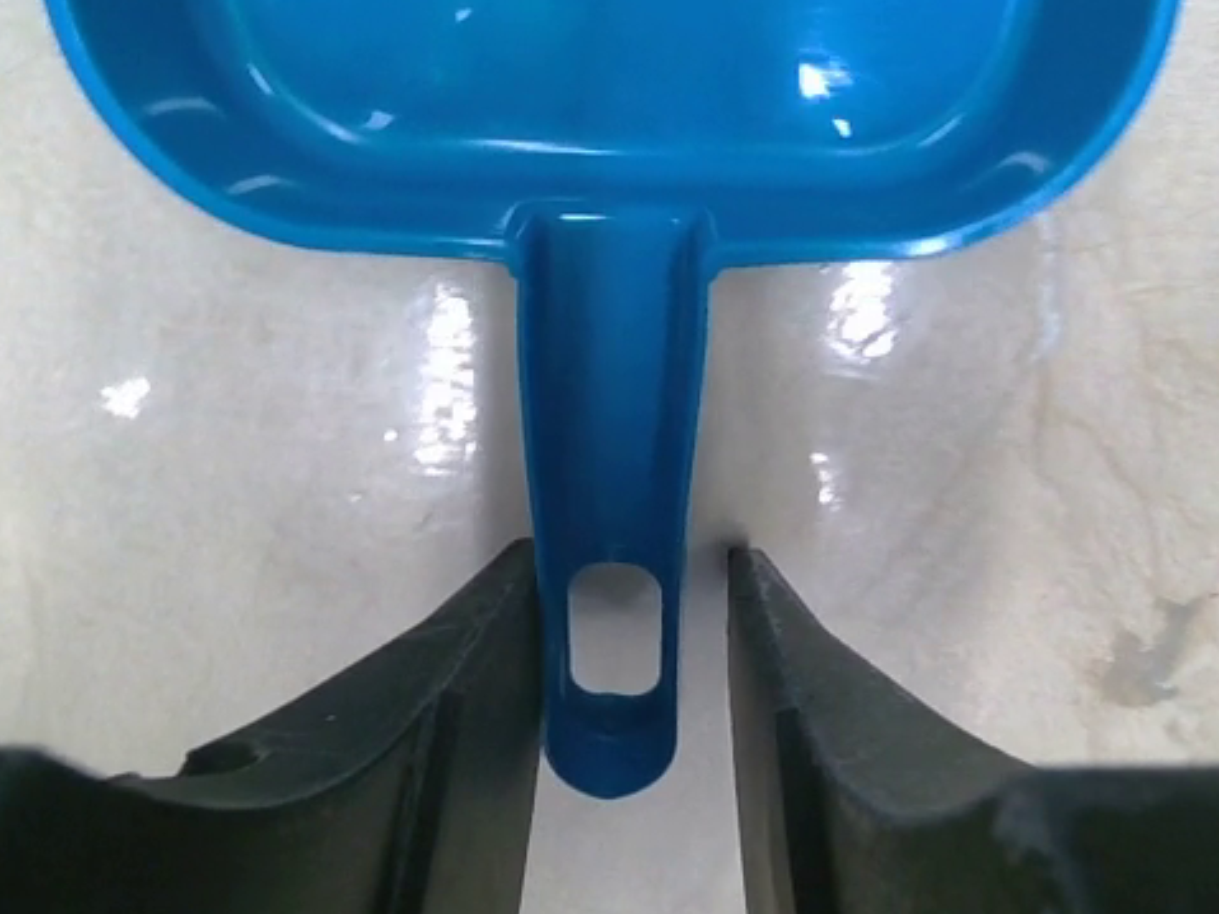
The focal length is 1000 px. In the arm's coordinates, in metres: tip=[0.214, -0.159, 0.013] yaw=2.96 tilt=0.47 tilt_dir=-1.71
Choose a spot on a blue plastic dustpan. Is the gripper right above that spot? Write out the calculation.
Blue plastic dustpan: pixel (622, 44)
Where the gripper would land: (639, 560)
Gap right in the picture ≈ -0.001 m
Gap up in the picture ≈ 0.074 m
Picture right, in the arm's axes = (cos(yaw), sin(yaw)) = (cos(2.96), sin(2.96)) = (-0.984, 0.181)
Picture up, in the arm's axes = (-sin(yaw), cos(yaw)) = (-0.181, -0.984)
Move = gap right * picture right + gap up * picture up = -0.001 * (-0.984, 0.181) + 0.074 * (-0.181, -0.984) = (-0.012, -0.073) m
New position = tip + move = (0.214, -0.159) + (-0.012, -0.073) = (0.202, -0.232) m
Length of the move = sqrt((-0.012)^2 + (-0.073)^2) = 0.074 m
Lined up (within 0.02 m)? 0.074 >= 0.02, so no
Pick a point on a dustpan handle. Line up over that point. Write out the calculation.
Dustpan handle: pixel (612, 286)
Where the gripper would land: (639, 560)
Gap right in the picture ≈ -0.001 m
Gap up in the picture ≈ 0.047 m
Picture right, in the arm's axes = (cos(yaw), sin(yaw)) = (cos(2.96), sin(2.96)) = (-0.984, 0.181)
Picture up, in the arm's axes = (-sin(yaw), cos(yaw)) = (-0.181, -0.984)
Move = gap right * picture right + gap up * picture up = -0.001 * (-0.984, 0.181) + 0.047 * (-0.181, -0.984) = (-0.008, -0.046) m
New position = tip + move = (0.214, -0.159) + (-0.008, -0.046) = (0.206, -0.205) m
Length of the move = sqrt((-0.008)^2 + (-0.046)^2) = 0.047 m
Lined up before moving (within 0.02 m)? 0.047 >= 0.02, so no
